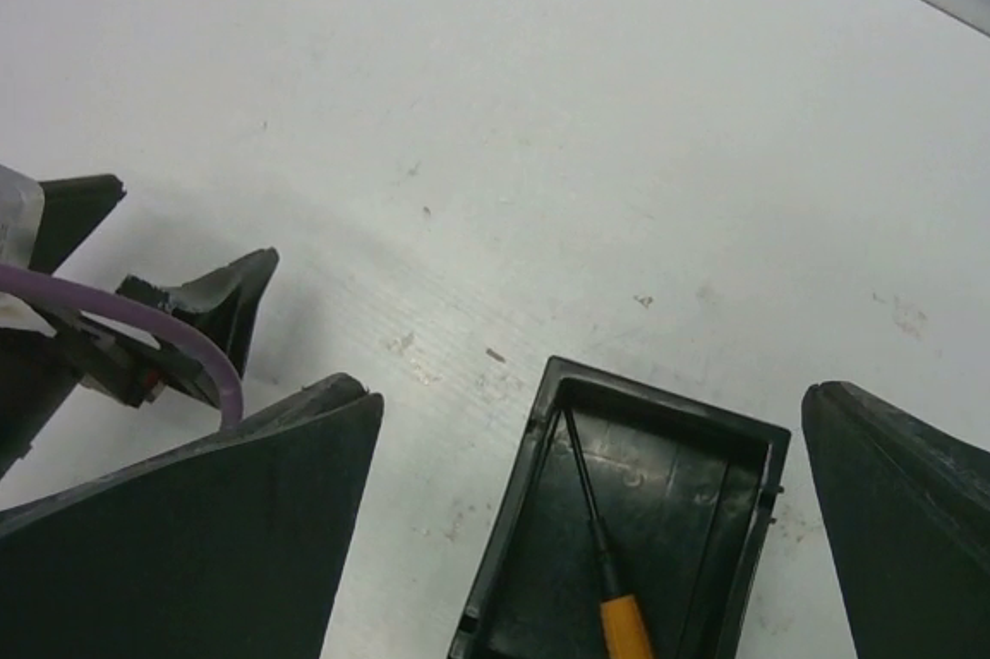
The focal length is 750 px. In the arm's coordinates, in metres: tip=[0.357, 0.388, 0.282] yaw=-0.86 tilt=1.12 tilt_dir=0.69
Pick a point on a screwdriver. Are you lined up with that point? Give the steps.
Screwdriver: pixel (630, 649)
Where the gripper would land if lowered vertically: (569, 450)
Error right in the picture ~ 0.031 m
Error up in the picture ~ -0.099 m
Picture right, in the arm's axes = (cos(yaw), sin(yaw)) = (cos(-0.86), sin(-0.86)) = (0.652, -0.758)
Picture up, in the arm's axes = (-sin(yaw), cos(yaw)) = (0.758, 0.652)
Move = error right * picture right + error up * picture up = 0.031 * (0.652, -0.758) + (-0.099) * (0.758, 0.652) = (-0.055, -0.088) m
Goal = tip + move = (0.357, 0.388) + (-0.055, -0.088) = (0.302, 0.300) m
Distance to move = sqrt((-0.055)**2 + (-0.088)**2) = 0.104 m
Lined up (within 0.02 m)? 0.104 >= 0.02, so no
